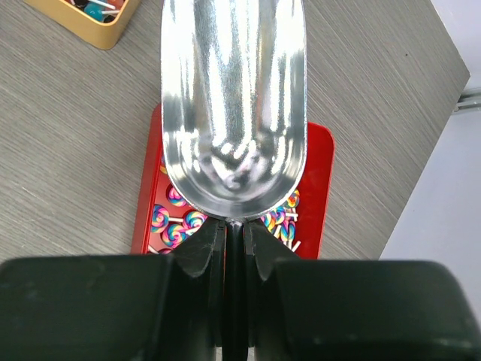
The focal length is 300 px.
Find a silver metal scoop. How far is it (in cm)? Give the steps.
Location: (233, 54)
Edge pixels: (161, 110), (305, 110)
Apparent size = 305 - 161 = 144 px
True size ≈ 5.9 cm
Depth = focal length * true size / apparent size = 300 * 5.9 / 144 = 12.3 cm
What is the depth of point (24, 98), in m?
0.239
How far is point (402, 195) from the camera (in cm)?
46.1
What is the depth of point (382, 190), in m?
0.439
